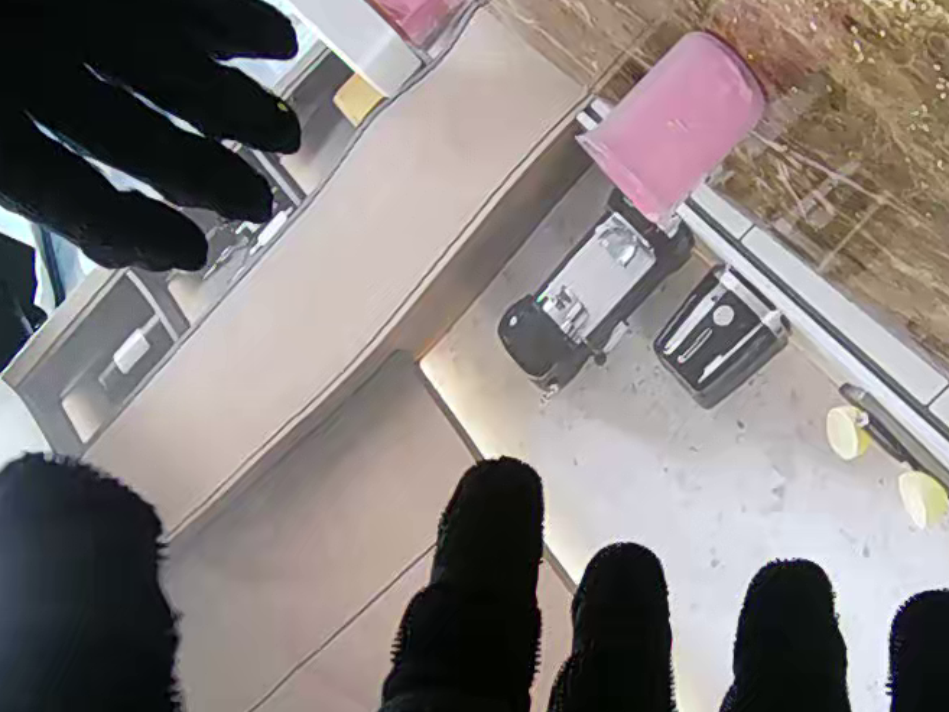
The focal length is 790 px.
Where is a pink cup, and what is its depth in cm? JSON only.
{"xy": [683, 117], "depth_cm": 38.7}
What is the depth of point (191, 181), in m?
0.24
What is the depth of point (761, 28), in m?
0.32
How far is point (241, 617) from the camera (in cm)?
93.5
